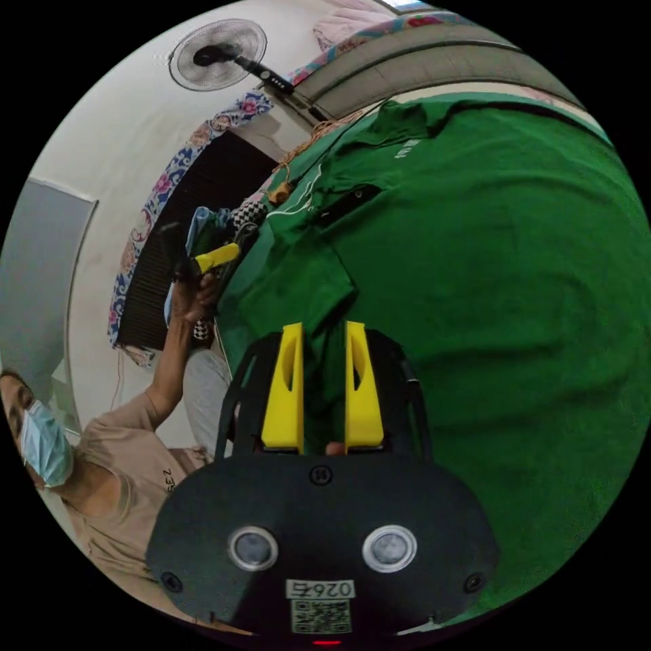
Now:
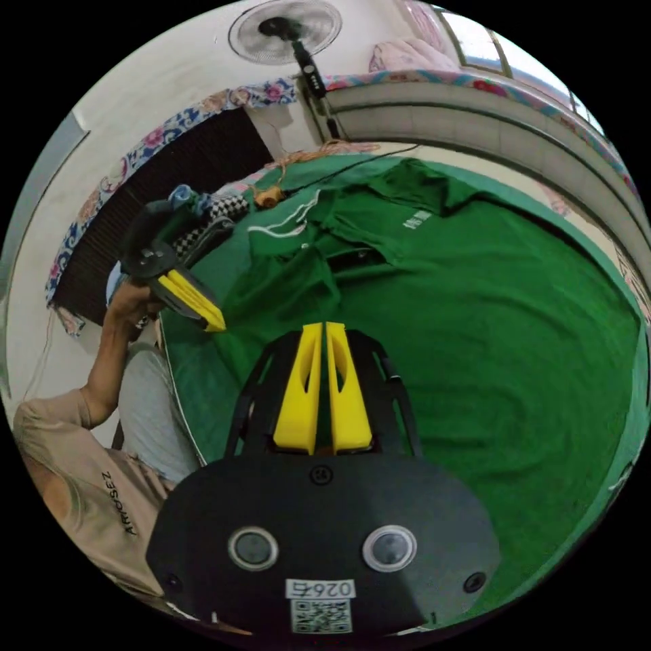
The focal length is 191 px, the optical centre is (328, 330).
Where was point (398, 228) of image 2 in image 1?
[391, 162]
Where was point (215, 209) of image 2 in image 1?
[237, 218]
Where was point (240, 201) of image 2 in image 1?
[256, 205]
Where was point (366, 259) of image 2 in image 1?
[365, 197]
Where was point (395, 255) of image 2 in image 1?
[389, 182]
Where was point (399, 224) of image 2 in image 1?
[392, 159]
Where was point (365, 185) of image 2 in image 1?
[354, 142]
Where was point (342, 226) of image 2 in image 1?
[340, 182]
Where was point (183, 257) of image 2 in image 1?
[223, 268]
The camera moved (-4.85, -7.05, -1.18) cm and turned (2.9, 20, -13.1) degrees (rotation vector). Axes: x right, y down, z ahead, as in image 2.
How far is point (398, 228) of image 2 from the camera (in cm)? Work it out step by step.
Same point in image 1: (391, 162)
Lens distortion: too large to triangulate
Estimated depth ≈ 29.6 cm
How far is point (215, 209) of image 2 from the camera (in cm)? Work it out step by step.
Same point in image 1: (237, 218)
Lens distortion: too large to triangulate
Estimated depth ≈ 46.0 cm
